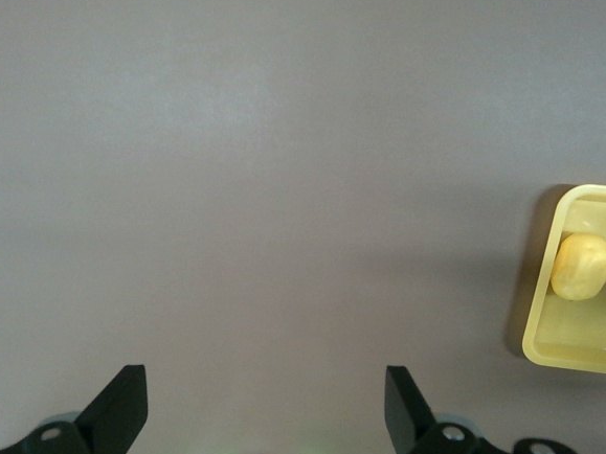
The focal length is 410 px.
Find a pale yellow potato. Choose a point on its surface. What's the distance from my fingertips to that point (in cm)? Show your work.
Where the fingertips would meet: at (266, 393), depth: about 16.4 cm
Pale yellow potato: at (585, 258), depth: about 51.2 cm
Forward = object depth - fingertip depth = 51.2 - 16.4 = 34.8 cm
Right of the fingertips: about 38.4 cm
Down from the fingertips: about -3.8 cm
Straight-line distance = sqrt(forward^2 + right^2 + down^2) = sqrt(34.8^2 + 38.4^2 + (-3.8)^2) = 52.0 cm
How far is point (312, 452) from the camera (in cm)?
68.0
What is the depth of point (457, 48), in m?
0.517
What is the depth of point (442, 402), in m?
0.630
